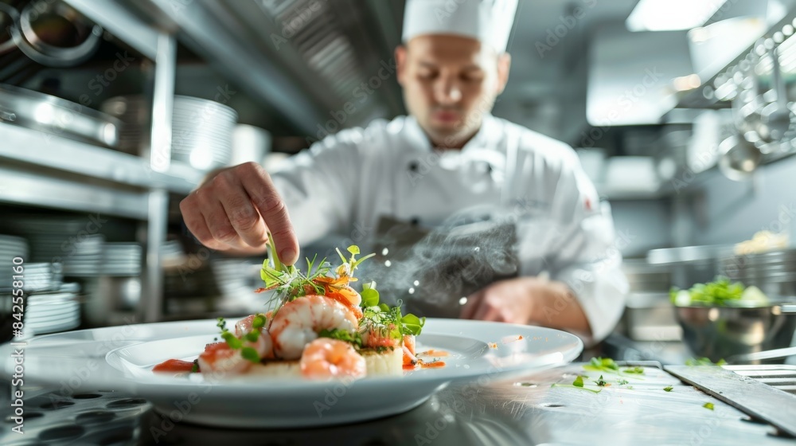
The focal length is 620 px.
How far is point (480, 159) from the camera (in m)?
0.889
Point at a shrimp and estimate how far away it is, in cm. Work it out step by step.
Location: (307, 323)
Edge pixels: (272, 338), (346, 307)
Size in pixels = √((346 − 272)² + (338 − 307)²) = 80 px
Physical size ≈ 4.9 cm
Distance = focal length × physical size ÷ size in pixels = 620 × 4.9 ÷ 80 = 38.0 cm
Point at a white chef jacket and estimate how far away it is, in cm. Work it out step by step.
Location: (460, 184)
Edge pixels: (290, 158), (613, 239)
Size in pixels = √((613 − 290)² + (239 − 158)²) = 333 px
Physical size ≈ 48.8 cm
Distance = focal length × physical size ÷ size in pixels = 620 × 48.8 ÷ 333 = 90.9 cm
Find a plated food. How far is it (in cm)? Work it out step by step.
Location: (313, 329)
Edge pixels: (153, 369), (423, 319)
Size in pixels = √((423 − 153)² + (369 − 319)²) = 275 px
Physical size ≈ 16.8 cm
Distance = focal length × physical size ÷ size in pixels = 620 × 16.8 ÷ 275 = 37.9 cm
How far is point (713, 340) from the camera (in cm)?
54.5
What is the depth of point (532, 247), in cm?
86.3
